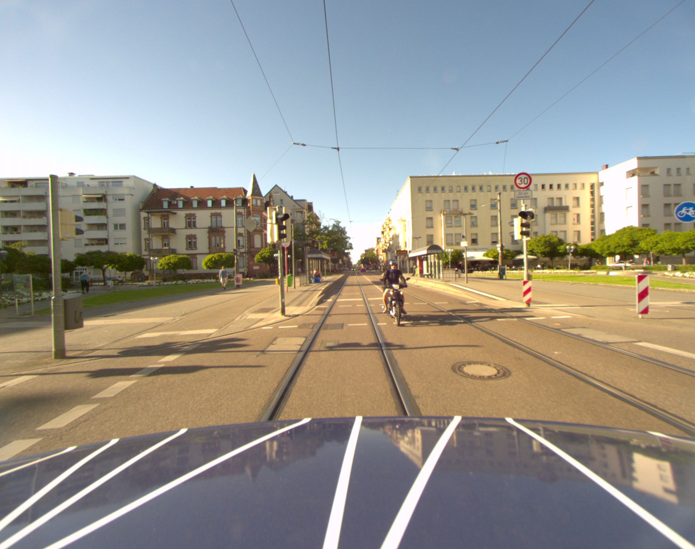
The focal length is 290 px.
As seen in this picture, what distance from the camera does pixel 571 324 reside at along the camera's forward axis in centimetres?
746

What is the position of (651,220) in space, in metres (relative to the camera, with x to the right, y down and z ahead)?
(50.72, -8.90, 46.35)

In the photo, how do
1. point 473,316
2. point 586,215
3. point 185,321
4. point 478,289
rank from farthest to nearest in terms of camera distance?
point 586,215
point 478,289
point 185,321
point 473,316

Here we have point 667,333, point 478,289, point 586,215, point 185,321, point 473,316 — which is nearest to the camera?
point 667,333

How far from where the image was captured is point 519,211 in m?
54.4

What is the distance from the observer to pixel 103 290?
24414mm

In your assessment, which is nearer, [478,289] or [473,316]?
[473,316]

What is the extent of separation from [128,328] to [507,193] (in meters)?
60.9

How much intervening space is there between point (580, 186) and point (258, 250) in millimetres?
62937

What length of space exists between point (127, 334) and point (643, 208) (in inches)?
2709

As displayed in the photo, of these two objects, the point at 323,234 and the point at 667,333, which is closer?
the point at 667,333

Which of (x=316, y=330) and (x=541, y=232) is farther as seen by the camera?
(x=541, y=232)

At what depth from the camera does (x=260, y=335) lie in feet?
25.0

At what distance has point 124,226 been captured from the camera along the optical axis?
57705 millimetres

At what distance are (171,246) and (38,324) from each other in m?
50.3

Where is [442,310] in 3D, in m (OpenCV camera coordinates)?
(3.52, 1.34, 10.59)

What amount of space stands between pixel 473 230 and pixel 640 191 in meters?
26.6

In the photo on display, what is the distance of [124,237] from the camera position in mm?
57402

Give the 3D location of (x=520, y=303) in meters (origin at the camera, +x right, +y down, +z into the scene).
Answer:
(7.06, 1.17, 11.59)

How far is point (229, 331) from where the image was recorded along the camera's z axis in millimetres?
8318

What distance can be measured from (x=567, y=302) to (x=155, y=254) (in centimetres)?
6212

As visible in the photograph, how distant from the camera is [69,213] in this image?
57.5 metres

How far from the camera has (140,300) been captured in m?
17.7
